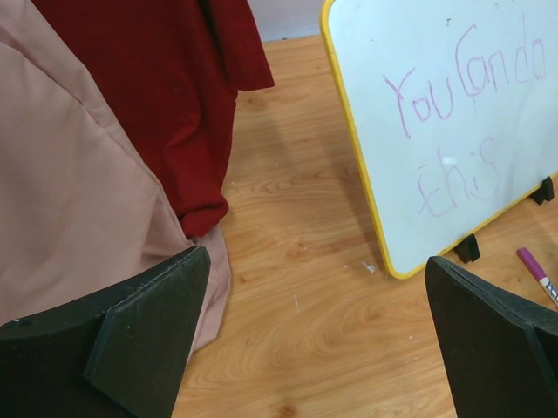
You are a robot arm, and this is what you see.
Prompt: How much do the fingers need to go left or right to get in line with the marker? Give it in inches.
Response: 9.9 right

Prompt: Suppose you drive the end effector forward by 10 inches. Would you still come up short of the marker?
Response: Nope

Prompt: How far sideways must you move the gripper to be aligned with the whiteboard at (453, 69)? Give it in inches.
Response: 5.1 right

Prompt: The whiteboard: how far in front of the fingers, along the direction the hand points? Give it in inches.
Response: 10.5

